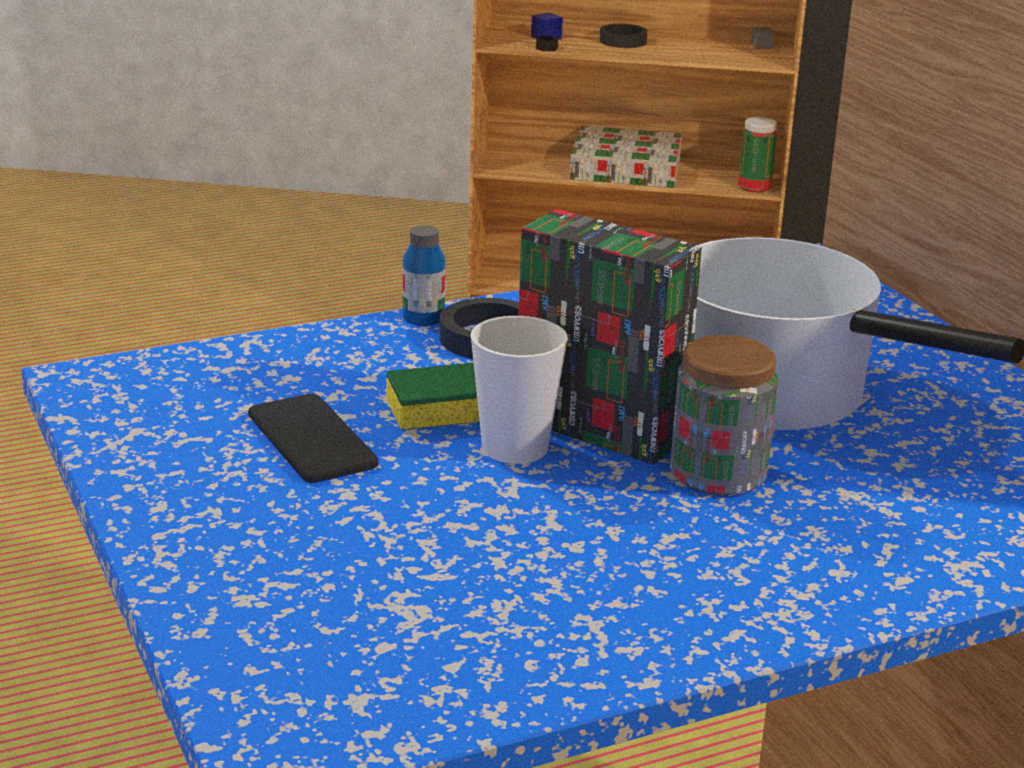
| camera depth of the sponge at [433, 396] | 156 cm |
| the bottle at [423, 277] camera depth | 175 cm |
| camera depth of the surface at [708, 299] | 173 cm |
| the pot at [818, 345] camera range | 156 cm |
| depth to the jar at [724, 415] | 144 cm |
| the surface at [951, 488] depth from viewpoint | 150 cm |
